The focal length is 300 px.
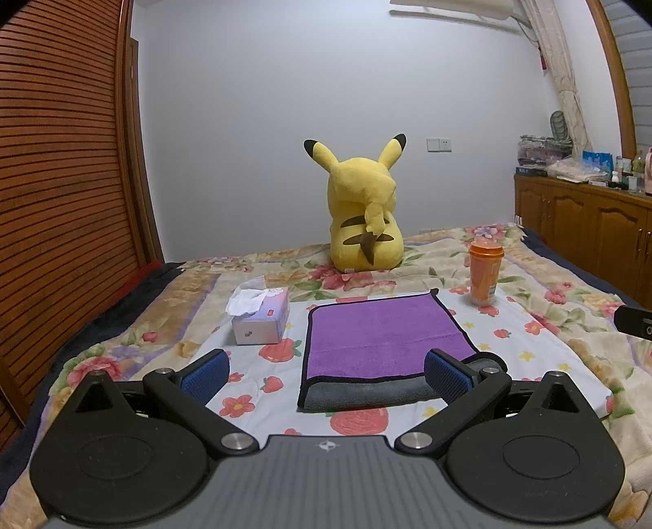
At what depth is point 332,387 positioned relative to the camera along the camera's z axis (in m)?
0.409

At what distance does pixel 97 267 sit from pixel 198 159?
1329 mm

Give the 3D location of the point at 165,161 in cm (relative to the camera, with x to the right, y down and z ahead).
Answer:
(-113.6, -83.6, 174.1)

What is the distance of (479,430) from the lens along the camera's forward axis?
0.060 meters

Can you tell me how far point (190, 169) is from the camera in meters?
1.779

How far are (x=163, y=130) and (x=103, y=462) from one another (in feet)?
7.347

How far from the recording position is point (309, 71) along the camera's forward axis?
1.577 metres

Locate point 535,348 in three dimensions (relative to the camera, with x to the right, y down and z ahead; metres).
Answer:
(0.370, 0.118, 0.446)

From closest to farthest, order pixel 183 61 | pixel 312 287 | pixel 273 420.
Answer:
pixel 273 420 → pixel 312 287 → pixel 183 61

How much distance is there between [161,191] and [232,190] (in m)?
0.542

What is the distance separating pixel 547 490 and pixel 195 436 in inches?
3.12

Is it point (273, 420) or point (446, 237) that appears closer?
point (273, 420)

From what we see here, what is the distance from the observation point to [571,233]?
130.5cm

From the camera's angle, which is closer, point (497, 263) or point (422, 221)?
point (497, 263)

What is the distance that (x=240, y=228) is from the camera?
193.9cm

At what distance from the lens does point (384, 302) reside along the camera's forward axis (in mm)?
691

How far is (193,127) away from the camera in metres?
1.670

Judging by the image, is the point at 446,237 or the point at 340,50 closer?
the point at 446,237

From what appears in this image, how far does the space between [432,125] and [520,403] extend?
6.691ft

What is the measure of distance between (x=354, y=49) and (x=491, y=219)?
4.941ft

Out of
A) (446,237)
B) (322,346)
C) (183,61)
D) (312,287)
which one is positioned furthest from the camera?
(183,61)

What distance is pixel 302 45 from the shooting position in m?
1.504

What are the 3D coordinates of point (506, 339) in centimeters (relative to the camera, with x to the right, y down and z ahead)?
(32.7, 10.7, 48.9)
